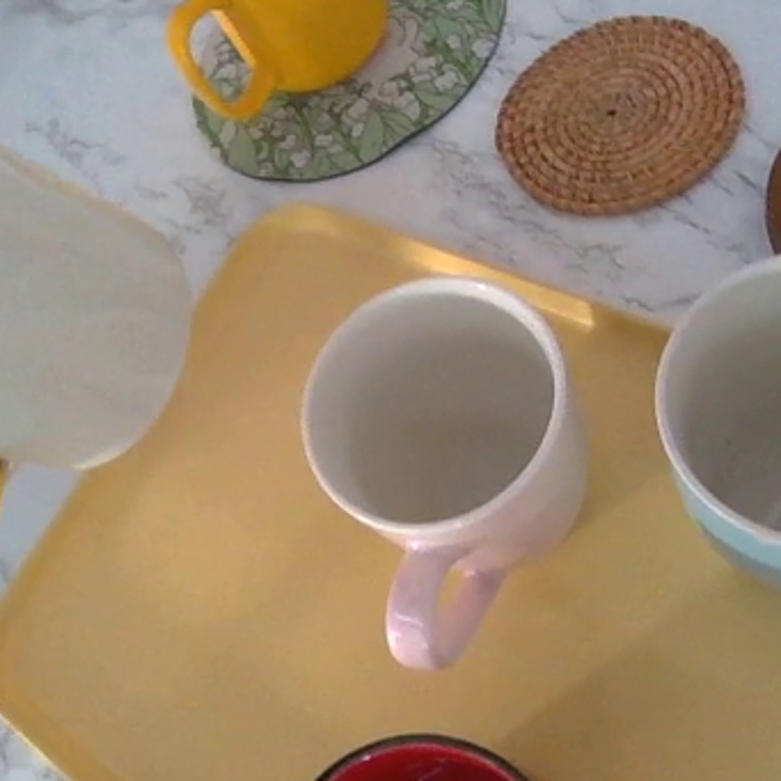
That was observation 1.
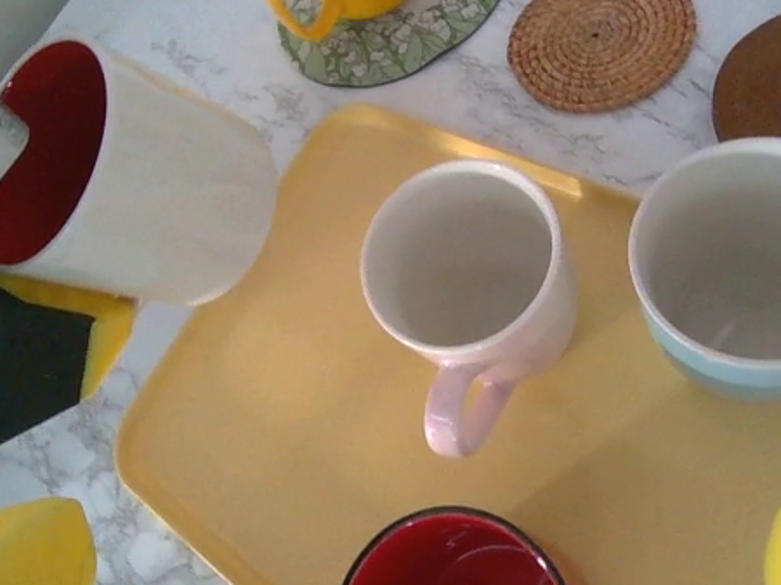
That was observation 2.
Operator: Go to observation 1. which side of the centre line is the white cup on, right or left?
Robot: left
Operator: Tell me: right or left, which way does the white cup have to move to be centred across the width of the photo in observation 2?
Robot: right
